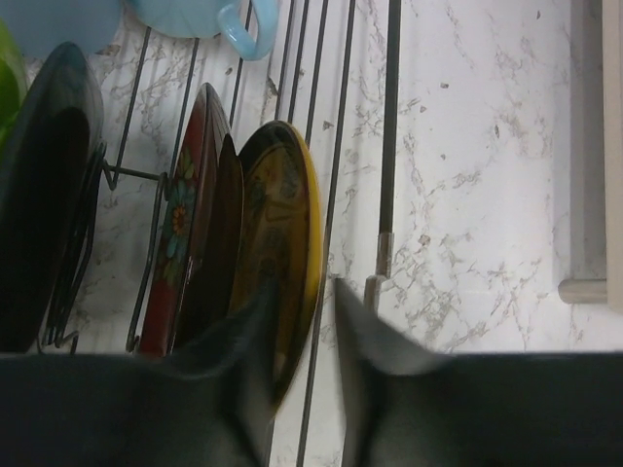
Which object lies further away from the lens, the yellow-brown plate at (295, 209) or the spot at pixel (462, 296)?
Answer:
The spot at pixel (462, 296)
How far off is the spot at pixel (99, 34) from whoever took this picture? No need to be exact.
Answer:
22 centimetres
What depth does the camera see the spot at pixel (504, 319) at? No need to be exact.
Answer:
35 centimetres
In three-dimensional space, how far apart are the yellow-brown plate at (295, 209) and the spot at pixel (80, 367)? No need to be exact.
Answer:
10 centimetres
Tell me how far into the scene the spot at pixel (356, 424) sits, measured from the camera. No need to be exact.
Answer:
7 centimetres
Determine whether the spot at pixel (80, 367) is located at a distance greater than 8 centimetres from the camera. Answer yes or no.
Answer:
No
